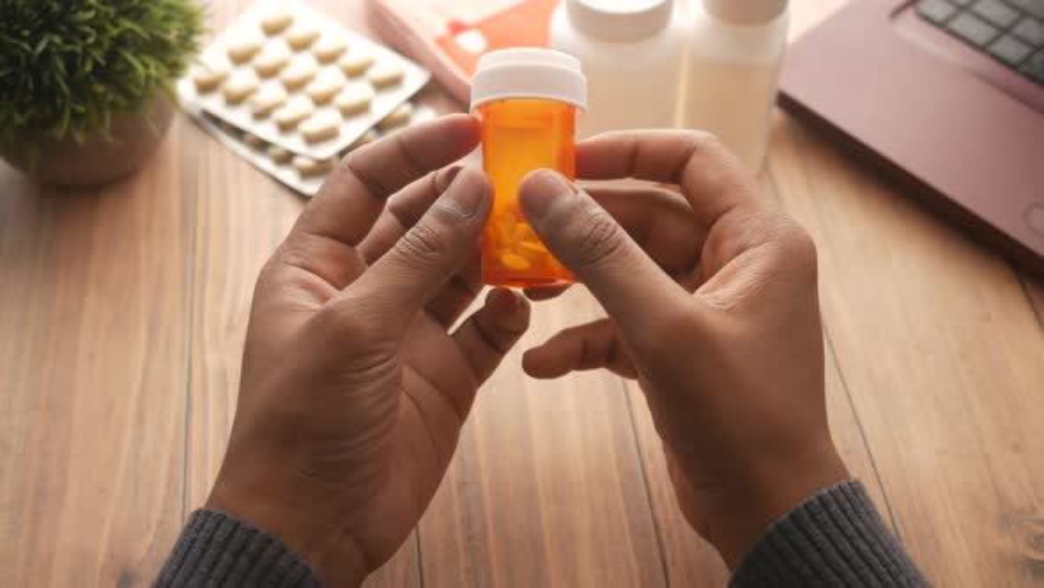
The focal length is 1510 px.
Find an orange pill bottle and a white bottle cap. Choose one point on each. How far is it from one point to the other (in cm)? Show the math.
Orange pill bottle: at (522, 147), depth ~ 44.8 cm
White bottle cap: at (529, 77), depth ~ 42.6 cm
Offset across the image ~ 1.8 cm
Depth offset = 44.8 - 42.6 = 2.2 cm
Total distance = sqrt(offset across the image**2 + depth offset**2) = sqrt(1.8**2 + 2.2**2) = 2.8 cm
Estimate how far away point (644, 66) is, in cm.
55.0
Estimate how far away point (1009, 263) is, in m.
0.568
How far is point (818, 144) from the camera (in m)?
0.608
